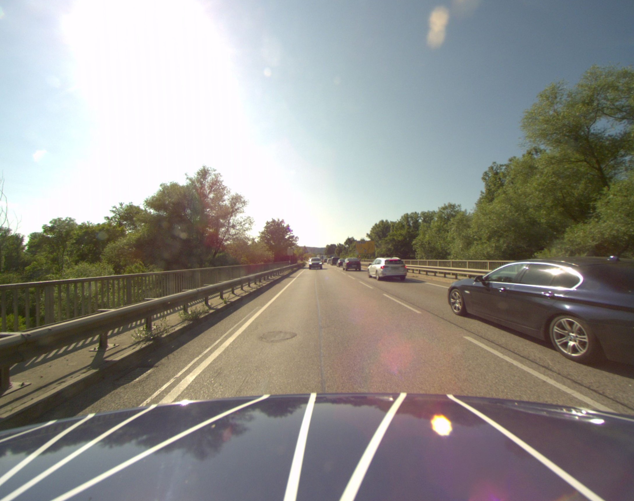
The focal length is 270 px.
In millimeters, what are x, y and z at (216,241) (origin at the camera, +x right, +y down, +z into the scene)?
(-12873, -1115, 33810)

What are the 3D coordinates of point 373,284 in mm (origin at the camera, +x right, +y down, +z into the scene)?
(3505, 2131, 16478)

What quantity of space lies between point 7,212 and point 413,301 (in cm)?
2184

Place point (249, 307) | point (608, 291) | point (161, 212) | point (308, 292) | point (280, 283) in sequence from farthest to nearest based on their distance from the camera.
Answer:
point (161, 212), point (280, 283), point (308, 292), point (249, 307), point (608, 291)

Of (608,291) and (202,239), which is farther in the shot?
(202,239)

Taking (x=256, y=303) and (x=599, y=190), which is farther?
(x=599, y=190)

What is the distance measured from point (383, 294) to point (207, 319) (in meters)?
7.60

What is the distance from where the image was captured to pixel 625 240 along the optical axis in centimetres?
1535

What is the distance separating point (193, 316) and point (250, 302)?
412 centimetres

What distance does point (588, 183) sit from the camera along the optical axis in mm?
17680

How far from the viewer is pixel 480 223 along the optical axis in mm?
22127

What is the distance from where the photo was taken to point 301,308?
29.1ft

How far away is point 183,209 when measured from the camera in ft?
96.6

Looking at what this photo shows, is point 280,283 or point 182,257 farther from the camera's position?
point 182,257

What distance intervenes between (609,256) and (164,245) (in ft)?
121

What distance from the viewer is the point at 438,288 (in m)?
13.9

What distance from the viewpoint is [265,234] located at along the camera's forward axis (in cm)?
5317

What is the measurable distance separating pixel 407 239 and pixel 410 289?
3779 cm

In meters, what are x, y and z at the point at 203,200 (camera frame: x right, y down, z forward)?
(-12.37, -5.33, 28.78)

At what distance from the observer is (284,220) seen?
53.4m

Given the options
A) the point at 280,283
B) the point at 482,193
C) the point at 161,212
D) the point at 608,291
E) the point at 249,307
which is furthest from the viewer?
the point at 482,193

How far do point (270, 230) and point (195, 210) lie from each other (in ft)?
79.5

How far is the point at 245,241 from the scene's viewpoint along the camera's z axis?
33.3m
